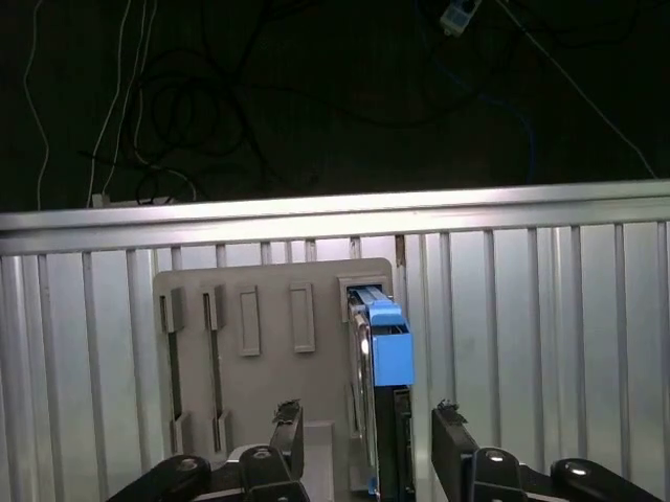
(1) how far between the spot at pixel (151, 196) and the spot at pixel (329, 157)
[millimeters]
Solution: approximately 525 millimeters
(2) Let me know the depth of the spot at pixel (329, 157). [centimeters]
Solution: approximately 118.6 centimeters
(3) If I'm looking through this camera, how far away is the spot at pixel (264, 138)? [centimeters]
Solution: approximately 118.3 centimeters
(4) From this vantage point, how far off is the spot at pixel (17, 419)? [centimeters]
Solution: approximately 36.7 centimeters
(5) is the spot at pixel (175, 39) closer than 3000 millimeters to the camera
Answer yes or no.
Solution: yes
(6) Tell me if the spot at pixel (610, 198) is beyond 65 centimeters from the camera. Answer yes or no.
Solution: no
